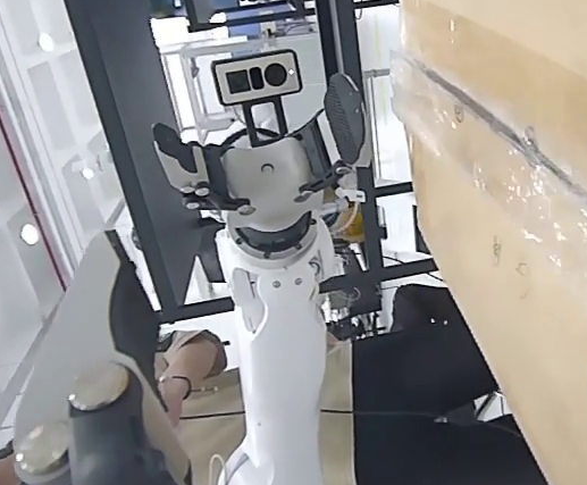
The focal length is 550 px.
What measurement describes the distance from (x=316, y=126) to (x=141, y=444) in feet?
1.032

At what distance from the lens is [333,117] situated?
358 millimetres

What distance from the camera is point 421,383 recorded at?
895 mm

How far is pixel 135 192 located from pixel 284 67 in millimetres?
407

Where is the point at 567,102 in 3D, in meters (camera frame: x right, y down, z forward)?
(0.070, -0.034, 0.132)

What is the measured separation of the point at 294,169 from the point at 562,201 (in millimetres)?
255

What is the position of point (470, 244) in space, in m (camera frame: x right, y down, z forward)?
(0.080, 0.006, 0.254)

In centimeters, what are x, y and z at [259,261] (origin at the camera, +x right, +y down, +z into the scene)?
(-3.0, 2.2, 47.6)

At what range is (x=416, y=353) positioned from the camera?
3.044ft

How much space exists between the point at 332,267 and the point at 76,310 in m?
0.437

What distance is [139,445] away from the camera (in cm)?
8.0

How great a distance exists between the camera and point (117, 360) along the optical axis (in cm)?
9.5

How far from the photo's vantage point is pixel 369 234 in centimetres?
88.8

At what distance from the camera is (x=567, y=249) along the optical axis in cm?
15.5

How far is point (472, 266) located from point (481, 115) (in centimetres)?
8.6

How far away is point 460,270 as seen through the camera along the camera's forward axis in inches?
11.02

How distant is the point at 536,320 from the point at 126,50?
0.743 metres

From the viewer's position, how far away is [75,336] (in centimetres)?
9.9
